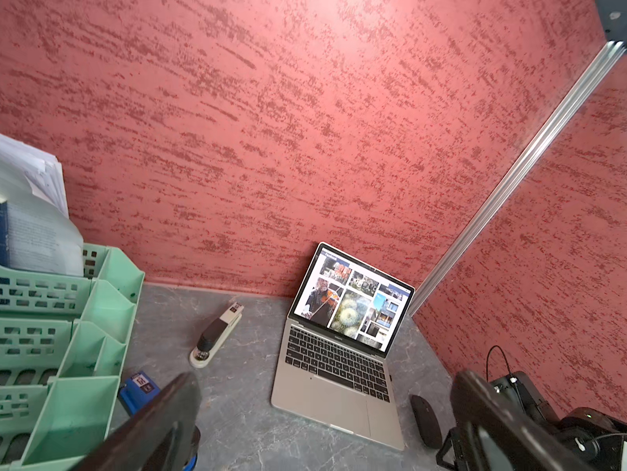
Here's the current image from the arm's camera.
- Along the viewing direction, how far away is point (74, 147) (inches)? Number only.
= 17.4
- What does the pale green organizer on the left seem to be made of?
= It seems to be made of plastic.
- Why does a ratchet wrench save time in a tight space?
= It can turn a fastener with short back-and-forth strokes without being lifted off and reset each time.
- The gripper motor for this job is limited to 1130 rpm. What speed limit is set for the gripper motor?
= 1130 rpm
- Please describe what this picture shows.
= An open laptop sits on a grey desk against a textured reddish wall, with a mouse, a pale tool with a dark handle part, a green organizer and some black items around it.
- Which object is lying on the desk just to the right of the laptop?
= A black computer mouse is lying next to the laptop.
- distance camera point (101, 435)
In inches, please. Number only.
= 14.7
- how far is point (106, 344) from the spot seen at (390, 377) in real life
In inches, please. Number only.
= 24.4
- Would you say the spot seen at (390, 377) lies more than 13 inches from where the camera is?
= yes
